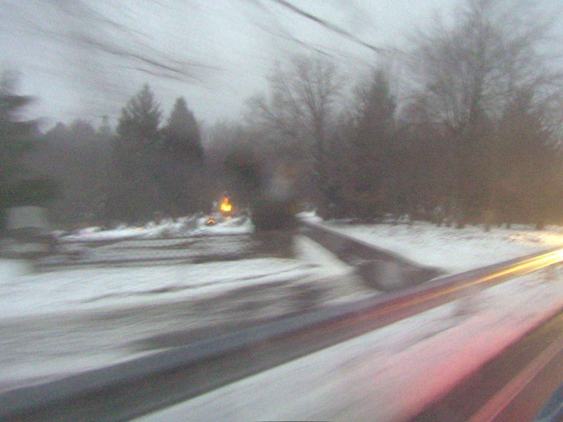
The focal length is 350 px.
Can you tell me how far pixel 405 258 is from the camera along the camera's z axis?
1322 centimetres

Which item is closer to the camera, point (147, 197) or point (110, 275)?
point (110, 275)

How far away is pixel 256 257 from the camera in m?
12.0

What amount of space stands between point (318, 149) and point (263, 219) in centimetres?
2527

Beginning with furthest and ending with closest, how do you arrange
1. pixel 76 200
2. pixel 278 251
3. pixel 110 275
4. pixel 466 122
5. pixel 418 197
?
1. pixel 76 200
2. pixel 418 197
3. pixel 466 122
4. pixel 278 251
5. pixel 110 275

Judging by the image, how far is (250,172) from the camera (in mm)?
72166

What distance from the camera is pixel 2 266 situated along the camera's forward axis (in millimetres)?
12972

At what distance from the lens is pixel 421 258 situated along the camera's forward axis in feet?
43.3

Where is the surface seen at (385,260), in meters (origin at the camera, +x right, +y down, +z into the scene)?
(3.83, 1.74, 12.75)

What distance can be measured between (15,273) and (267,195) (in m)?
8.81

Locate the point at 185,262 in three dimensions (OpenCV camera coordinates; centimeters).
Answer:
(-310, 161, 1152)

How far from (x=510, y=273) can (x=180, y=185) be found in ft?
230

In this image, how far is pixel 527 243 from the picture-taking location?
48.9 feet

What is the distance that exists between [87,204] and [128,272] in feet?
148

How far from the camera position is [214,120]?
5096mm

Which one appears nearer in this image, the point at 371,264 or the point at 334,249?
the point at 371,264

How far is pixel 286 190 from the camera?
12598mm

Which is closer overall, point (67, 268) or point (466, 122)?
point (67, 268)

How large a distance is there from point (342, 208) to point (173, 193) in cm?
4678

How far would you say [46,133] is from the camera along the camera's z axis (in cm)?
475

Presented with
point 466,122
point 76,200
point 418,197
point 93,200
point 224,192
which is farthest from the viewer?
point 224,192

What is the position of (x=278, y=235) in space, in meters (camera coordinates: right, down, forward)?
(-0.08, 0.83, 12.25)

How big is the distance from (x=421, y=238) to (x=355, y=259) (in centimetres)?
682
